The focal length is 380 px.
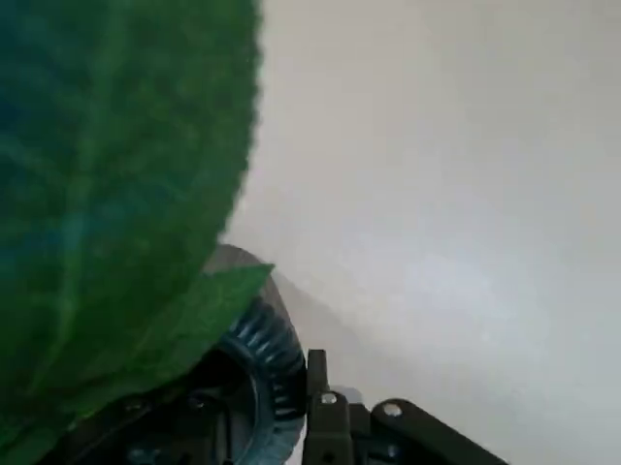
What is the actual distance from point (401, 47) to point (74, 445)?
361 mm

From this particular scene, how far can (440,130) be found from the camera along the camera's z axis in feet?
1.12

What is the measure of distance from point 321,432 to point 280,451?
0.217ft

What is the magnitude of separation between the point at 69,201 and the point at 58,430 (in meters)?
0.08

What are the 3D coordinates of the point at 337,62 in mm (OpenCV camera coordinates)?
(23, -154, 336)

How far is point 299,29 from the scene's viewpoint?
334 millimetres

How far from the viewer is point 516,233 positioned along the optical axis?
1.127 ft

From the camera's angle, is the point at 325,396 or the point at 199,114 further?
the point at 199,114

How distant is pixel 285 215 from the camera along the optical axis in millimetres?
329

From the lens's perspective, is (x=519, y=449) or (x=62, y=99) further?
(x=519, y=449)

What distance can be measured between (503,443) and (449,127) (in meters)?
0.29

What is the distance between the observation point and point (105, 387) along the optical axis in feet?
0.45

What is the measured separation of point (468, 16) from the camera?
0.34 meters

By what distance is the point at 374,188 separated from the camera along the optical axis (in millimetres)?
335

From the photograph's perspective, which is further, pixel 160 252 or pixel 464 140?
pixel 464 140

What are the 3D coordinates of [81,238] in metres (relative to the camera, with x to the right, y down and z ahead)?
(-0.087, 0.002, 0.142)

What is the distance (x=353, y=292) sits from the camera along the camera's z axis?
332 millimetres

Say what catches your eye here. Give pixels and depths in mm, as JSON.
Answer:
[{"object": "large green leaf", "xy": [108, 194], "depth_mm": 154}]
